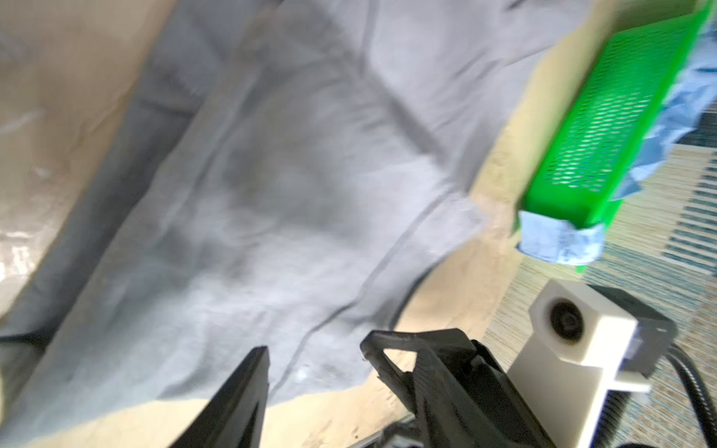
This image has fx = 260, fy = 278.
Which is further off, the point at (259, 388) or the point at (587, 95)? the point at (587, 95)
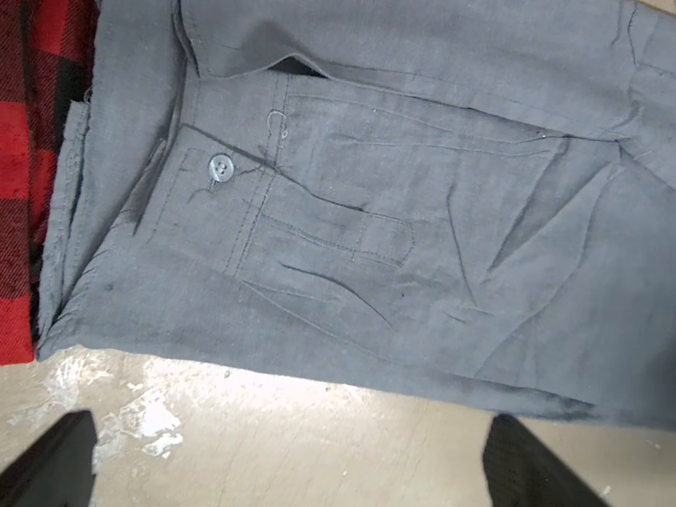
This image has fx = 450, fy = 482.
Which is further off, the point at (354, 187) or the point at (621, 364)? the point at (621, 364)
